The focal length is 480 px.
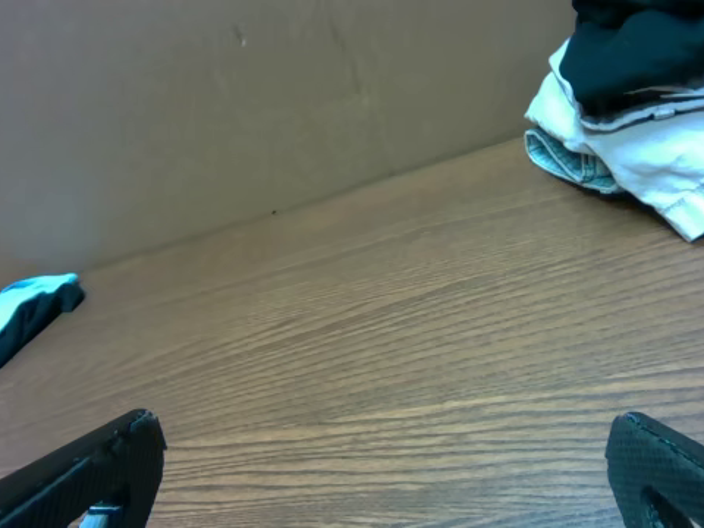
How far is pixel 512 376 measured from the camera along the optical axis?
28.6cm

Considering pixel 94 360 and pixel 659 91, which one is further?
pixel 94 360

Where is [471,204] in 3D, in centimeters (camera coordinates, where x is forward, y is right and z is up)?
(47.6, 12.2, 6.0)

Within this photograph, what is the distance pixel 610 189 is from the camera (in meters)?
0.361

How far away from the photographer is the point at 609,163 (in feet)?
1.096

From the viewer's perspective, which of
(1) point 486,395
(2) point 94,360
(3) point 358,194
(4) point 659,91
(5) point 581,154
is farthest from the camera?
(3) point 358,194

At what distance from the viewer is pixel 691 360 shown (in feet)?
0.800

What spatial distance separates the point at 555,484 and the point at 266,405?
21.1 centimetres

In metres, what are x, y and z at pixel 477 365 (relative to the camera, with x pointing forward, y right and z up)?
(0.304, 0.082, -0.066)

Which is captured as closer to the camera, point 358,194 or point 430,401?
point 430,401

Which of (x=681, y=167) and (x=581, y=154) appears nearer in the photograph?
(x=681, y=167)

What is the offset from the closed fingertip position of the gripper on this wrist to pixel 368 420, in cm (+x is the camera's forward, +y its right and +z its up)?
(21.1, 0.5, -6.6)

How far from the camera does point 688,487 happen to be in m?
0.068

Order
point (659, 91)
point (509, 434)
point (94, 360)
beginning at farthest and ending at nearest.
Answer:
point (94, 360), point (659, 91), point (509, 434)

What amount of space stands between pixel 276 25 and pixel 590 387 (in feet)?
1.550

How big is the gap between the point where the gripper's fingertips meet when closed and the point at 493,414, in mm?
199

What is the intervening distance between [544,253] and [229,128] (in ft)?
1.381

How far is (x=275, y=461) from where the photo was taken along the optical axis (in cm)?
31.2

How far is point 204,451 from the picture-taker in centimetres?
34.8

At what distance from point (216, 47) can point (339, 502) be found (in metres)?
0.489

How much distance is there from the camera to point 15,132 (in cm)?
64.9

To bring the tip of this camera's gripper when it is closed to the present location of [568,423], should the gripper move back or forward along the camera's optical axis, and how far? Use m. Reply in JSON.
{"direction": "forward", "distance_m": 0.151}

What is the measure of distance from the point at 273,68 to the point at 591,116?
361 mm

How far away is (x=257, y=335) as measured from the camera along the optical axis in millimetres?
442

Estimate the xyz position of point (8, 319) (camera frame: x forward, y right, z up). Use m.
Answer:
(0.672, -0.464, -0.075)

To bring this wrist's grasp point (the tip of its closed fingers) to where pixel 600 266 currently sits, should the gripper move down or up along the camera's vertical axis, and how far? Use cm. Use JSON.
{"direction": "up", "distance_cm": 3.3}

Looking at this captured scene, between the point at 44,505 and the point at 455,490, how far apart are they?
0.715 feet
